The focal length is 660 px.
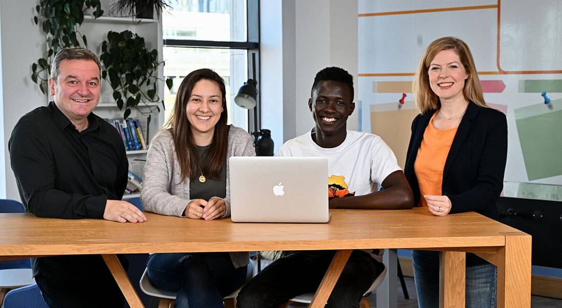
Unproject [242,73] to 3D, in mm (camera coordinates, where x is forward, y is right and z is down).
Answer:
(6000, -352, -730)

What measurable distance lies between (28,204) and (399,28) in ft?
10.6

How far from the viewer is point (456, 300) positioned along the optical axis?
2533 millimetres

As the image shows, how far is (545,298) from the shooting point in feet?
14.7

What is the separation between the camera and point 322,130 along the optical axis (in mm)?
2758

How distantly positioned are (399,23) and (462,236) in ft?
9.98

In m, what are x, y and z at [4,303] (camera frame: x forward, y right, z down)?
(2.63, -1.11, 0.60)

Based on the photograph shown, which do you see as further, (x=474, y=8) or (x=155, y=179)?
(x=474, y=8)

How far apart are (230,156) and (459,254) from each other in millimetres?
976

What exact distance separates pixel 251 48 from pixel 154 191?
352 centimetres

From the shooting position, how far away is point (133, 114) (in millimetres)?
5109

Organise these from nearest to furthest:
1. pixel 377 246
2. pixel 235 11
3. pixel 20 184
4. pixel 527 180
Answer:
pixel 377 246 → pixel 20 184 → pixel 527 180 → pixel 235 11

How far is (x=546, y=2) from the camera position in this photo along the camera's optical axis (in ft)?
14.0

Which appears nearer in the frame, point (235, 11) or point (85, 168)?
point (85, 168)

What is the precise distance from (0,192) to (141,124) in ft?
3.75

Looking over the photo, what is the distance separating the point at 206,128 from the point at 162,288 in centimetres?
66

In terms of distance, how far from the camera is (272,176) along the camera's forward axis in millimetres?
2232

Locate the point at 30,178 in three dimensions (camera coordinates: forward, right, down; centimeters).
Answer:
(242, -92, 9)

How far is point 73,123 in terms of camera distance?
2641 mm

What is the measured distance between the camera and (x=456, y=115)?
2715 millimetres

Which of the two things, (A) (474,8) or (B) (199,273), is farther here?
(A) (474,8)

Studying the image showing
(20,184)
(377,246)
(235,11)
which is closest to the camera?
(377,246)

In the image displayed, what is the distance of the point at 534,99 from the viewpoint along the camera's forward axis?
4.32m
